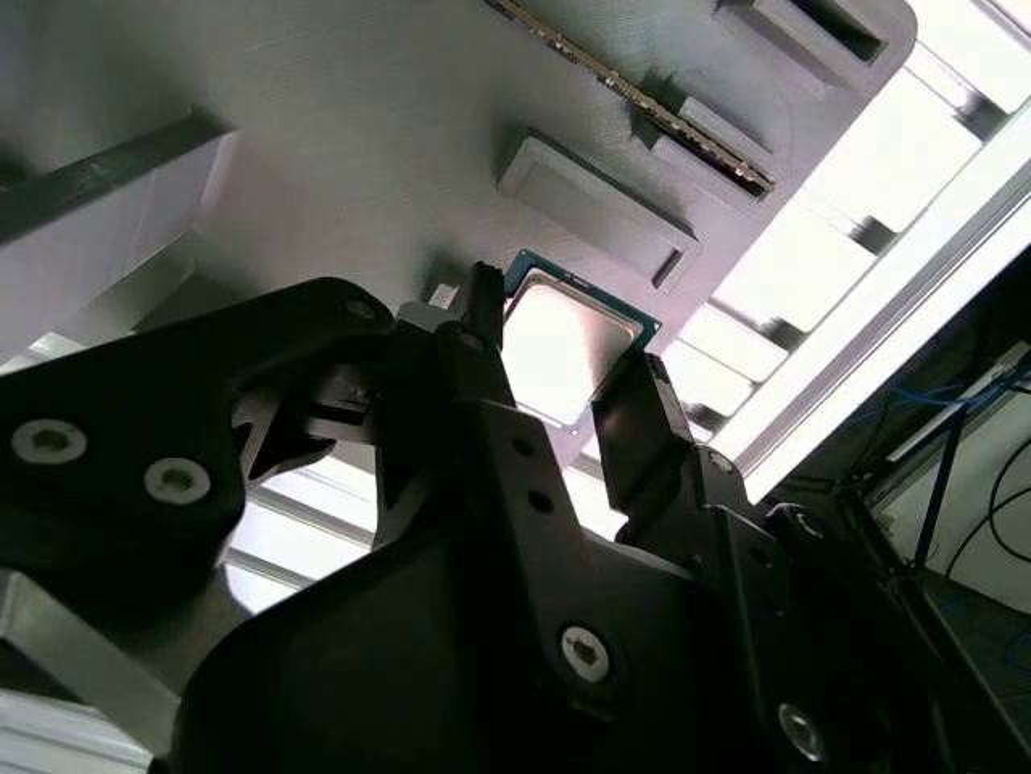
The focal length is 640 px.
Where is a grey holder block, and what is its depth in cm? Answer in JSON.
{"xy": [556, 184], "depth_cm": 17.0}
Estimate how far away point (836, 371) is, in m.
0.222
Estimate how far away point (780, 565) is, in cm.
9.3
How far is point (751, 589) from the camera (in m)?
0.083
